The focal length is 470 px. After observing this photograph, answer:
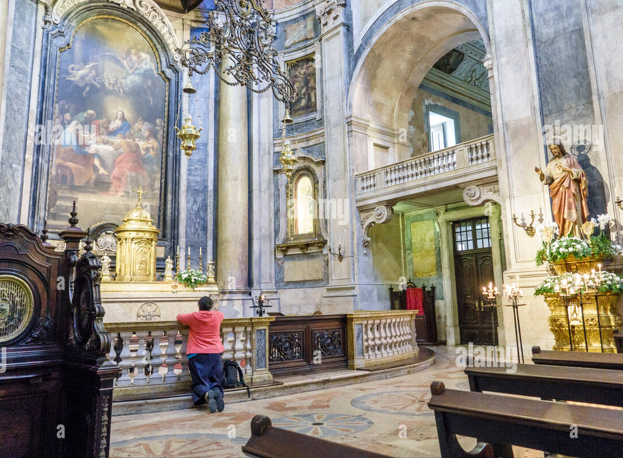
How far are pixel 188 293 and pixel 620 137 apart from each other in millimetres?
8684

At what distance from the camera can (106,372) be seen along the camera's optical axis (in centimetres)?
318

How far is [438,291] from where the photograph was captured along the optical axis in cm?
1532

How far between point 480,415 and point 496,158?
28.2ft

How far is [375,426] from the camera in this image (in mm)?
4648

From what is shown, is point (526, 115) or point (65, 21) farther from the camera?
point (65, 21)

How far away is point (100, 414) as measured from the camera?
3153mm

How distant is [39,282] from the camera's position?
351 centimetres

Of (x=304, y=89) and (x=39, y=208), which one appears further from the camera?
(x=304, y=89)

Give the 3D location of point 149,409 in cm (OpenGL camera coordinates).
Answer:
(-190, -212, -549)

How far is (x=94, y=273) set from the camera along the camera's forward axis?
3512 mm

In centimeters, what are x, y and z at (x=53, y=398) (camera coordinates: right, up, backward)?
(-190, -125, -346)

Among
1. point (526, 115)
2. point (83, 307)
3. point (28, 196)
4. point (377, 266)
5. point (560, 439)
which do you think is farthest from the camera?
point (377, 266)

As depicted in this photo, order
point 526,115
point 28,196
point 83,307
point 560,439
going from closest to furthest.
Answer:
point 560,439, point 83,307, point 526,115, point 28,196

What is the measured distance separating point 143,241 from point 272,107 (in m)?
6.80

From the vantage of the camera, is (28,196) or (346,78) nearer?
(28,196)

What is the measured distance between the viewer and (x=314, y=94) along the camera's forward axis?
14.7 metres

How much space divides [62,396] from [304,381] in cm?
388

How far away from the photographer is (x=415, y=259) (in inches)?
644

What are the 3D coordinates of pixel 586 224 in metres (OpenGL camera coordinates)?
(4.69, 0.07, -7.94)

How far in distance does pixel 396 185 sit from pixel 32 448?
10042 mm

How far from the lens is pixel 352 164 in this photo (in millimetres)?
13352
